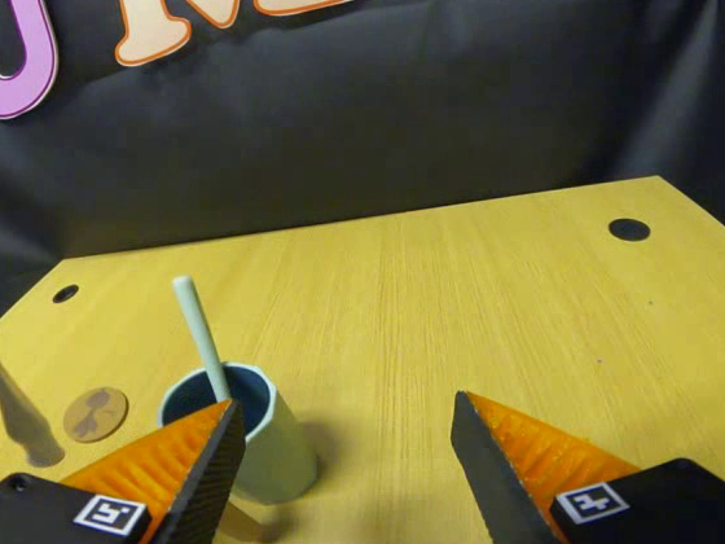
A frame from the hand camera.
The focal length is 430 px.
The spot at pixel (x=312, y=237) sits fifty-eight centimetres from the camera.
The depth of the round brown coaster @ (x=95, y=413) is thirty-three centimetres.
The scene depth at the spot at pixel (x=607, y=220) is forty-six centimetres.
Of the spot at pixel (x=460, y=102) and the cup @ (x=280, y=453), the camera is farther from the spot at pixel (x=460, y=102).
The actual distance between the cup @ (x=280, y=453) and the round brown coaster @ (x=95, y=413) is close to twenty-five centimetres.
The estimated distance from the spot at pixel (x=264, y=258) to the spot at pixel (x=558, y=516) is fifty-two centimetres.
The real-world distance between the spot at pixel (x=303, y=202) and the spot at pixel (x=312, y=237) is approximately six centimetres.
